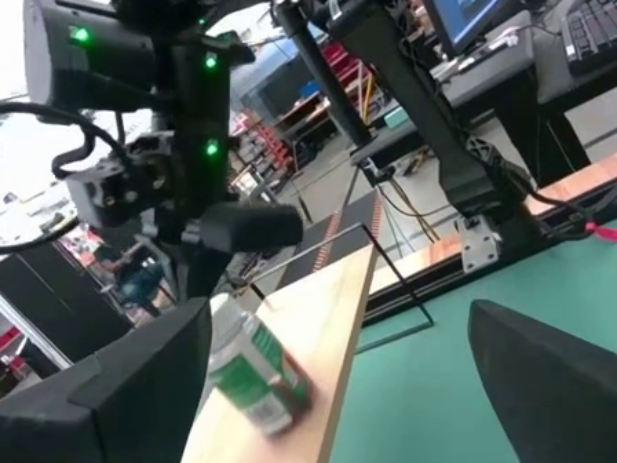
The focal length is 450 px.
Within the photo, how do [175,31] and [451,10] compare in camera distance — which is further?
[451,10]

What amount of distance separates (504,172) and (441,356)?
0.795 ft

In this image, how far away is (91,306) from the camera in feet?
15.60

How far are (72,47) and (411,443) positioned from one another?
465 millimetres

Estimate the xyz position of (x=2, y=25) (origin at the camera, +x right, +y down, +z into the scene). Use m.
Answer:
(-2.207, -1.482, 3.166)

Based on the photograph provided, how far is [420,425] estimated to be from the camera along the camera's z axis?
48.2cm

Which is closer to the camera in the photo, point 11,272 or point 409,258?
point 409,258

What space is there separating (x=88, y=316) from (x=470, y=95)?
4776 millimetres

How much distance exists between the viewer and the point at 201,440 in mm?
430

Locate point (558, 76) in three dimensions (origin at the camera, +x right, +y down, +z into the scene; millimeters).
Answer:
(504, -313, 907)

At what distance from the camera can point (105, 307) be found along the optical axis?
4.80 meters

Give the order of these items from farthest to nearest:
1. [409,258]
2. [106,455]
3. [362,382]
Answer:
[409,258]
[362,382]
[106,455]

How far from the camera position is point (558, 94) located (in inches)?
33.90

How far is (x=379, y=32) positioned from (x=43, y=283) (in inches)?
197.55

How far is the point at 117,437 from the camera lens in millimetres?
63

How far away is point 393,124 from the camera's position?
3.638 feet

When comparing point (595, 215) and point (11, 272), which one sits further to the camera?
point (11, 272)

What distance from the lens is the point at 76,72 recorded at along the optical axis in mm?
254

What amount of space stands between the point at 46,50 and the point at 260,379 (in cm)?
26.7

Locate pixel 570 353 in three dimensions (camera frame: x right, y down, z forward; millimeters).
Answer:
(45, 21, 76)

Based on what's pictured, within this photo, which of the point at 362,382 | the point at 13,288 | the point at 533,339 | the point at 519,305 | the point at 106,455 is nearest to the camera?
the point at 106,455

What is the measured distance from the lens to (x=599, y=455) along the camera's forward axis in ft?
0.22

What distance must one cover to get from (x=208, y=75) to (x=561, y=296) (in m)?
0.44
